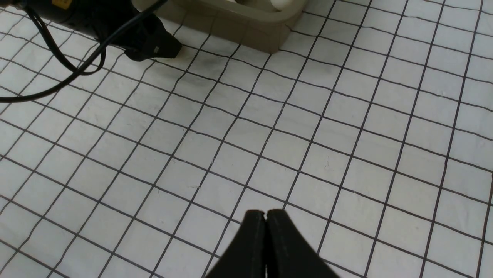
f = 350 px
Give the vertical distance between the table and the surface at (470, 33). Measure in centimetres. It's 0.0 cm up.
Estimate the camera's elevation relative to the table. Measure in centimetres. The camera is at 36.3 cm.
